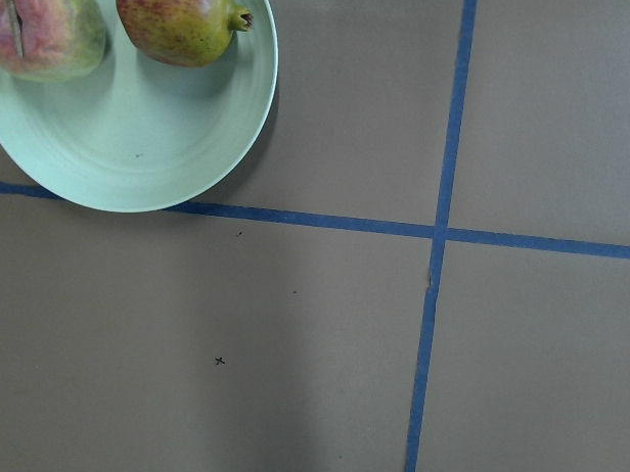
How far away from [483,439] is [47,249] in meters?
0.393

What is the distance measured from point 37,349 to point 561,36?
0.493 m

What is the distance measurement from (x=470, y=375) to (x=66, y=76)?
1.258ft

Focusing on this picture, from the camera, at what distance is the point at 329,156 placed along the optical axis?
0.374 meters

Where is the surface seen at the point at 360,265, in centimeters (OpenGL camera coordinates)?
(3.7, -2.4, -38.2)

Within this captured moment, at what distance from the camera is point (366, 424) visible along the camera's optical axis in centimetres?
39.4

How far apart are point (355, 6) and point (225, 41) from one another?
108 mm

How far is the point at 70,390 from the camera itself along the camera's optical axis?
40.4 cm

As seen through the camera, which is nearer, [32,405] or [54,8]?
[54,8]

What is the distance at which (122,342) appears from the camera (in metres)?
0.398

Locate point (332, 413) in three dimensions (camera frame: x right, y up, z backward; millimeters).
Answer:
(15, -148, -395)

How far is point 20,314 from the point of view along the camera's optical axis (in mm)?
399

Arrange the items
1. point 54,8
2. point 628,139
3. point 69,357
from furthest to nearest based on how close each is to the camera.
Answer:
point 69,357 → point 628,139 → point 54,8

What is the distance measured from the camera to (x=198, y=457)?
0.404 metres

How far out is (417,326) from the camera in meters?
0.384

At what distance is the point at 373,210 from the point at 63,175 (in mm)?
242

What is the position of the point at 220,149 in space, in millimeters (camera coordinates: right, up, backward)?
(-72, 66, -363)

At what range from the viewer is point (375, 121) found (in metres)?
0.370

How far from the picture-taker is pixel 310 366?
1.286ft

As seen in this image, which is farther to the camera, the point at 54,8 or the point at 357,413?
the point at 357,413

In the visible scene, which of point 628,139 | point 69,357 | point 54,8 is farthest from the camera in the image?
point 69,357

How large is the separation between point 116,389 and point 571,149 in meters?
0.418

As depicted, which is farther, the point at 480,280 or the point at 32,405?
the point at 32,405
